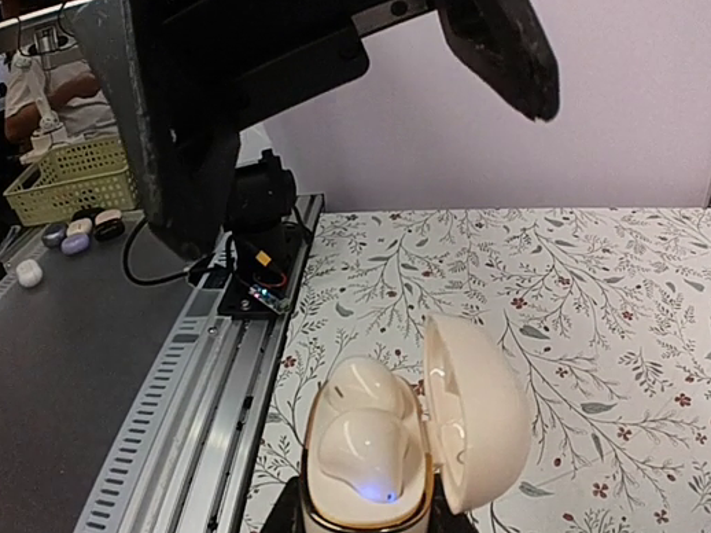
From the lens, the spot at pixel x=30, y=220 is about 770 millimetres away.
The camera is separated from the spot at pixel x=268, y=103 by 147 millimetres.
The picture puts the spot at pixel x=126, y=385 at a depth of 418 millimetres.
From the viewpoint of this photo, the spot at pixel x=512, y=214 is 667 millimetres away.
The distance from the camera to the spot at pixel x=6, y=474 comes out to 317 millimetres.
